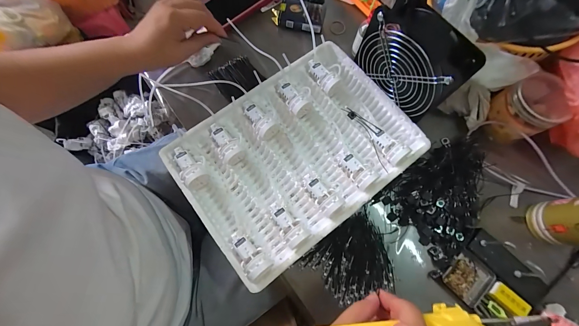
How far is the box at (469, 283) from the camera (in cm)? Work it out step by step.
Endpoints: (453, 262), (487, 291)
Real size ≈ 6.6 cm
Apparent size = √((487 − 453)² + (291 − 262)²) = 45 px
Focal length ≈ 260 px
Depth = focal length × real size ÷ apparent size = 260 × 6.6 ÷ 45 = 38.1 cm
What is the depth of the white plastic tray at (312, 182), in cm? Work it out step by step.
Endpoints: (206, 228), (378, 86)
Real size ≈ 34.5 cm
Apparent size = √((378 − 206)² + (228 − 86)²) = 223 px
Depth = focal length × real size ÷ apparent size = 260 × 34.5 ÷ 223 = 40.2 cm
